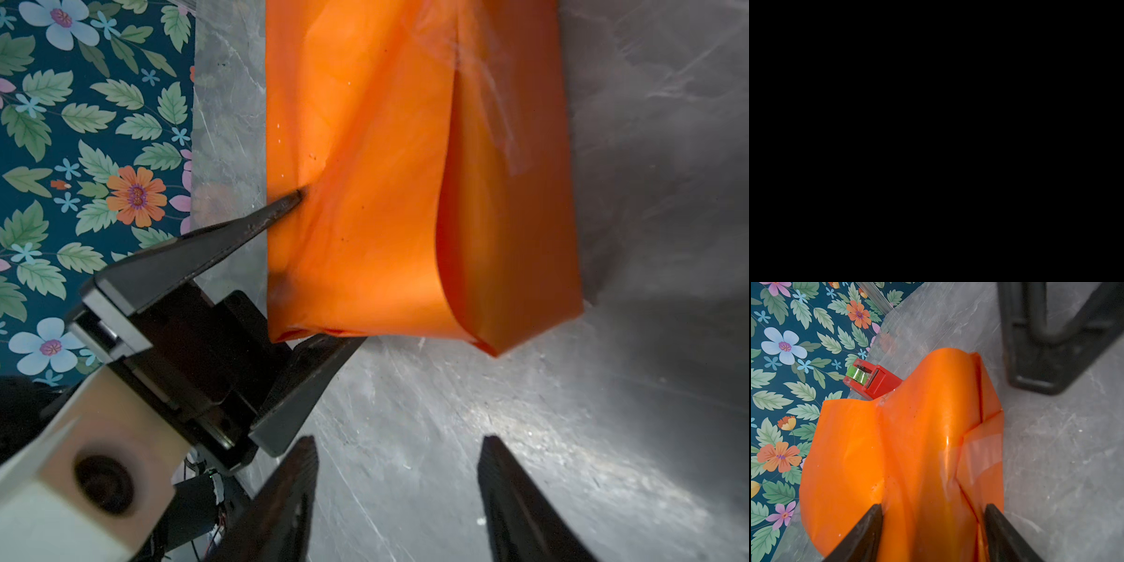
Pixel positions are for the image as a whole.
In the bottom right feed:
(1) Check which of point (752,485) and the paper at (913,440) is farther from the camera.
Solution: Point (752,485)
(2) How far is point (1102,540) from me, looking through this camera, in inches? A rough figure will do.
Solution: About 4 in
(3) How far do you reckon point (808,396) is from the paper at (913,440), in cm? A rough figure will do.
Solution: About 52 cm
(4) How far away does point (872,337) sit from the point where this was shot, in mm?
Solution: About 609 mm
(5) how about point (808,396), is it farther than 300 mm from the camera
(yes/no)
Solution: Yes
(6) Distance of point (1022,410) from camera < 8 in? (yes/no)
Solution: Yes
